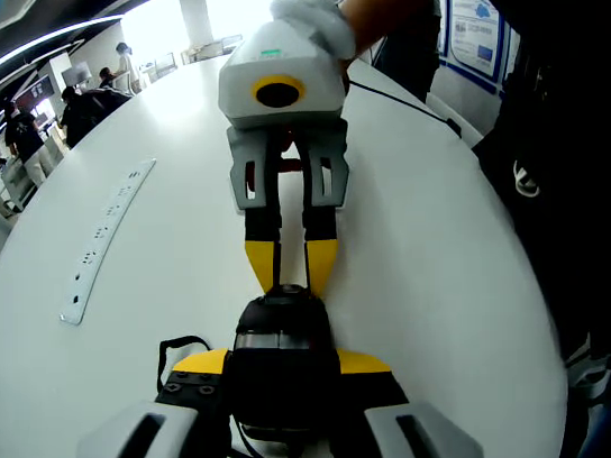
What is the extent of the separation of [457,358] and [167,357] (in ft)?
0.797

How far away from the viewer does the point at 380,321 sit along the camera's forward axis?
17.4 centimetres

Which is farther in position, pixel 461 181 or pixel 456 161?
pixel 456 161

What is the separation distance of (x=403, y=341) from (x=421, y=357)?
21mm

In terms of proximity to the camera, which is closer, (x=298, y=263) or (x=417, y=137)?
(x=298, y=263)

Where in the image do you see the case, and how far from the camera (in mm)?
(283, 342), 87 mm

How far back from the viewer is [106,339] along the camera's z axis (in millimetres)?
152

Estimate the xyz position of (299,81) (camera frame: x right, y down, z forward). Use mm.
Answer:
(-2, -76, 105)

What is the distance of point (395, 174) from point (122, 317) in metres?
0.360

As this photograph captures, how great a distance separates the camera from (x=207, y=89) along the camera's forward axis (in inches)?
25.26

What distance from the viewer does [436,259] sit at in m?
0.209

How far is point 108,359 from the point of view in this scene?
0.140 meters

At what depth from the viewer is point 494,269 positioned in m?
0.197

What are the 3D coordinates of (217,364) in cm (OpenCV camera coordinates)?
(-3.7, 5.7, 8.4)

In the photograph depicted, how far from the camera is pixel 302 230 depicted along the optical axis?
23.4cm

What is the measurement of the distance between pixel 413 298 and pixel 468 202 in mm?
175

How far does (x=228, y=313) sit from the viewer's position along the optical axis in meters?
0.180

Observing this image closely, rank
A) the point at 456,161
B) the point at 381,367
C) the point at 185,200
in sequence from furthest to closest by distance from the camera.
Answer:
the point at 456,161, the point at 185,200, the point at 381,367
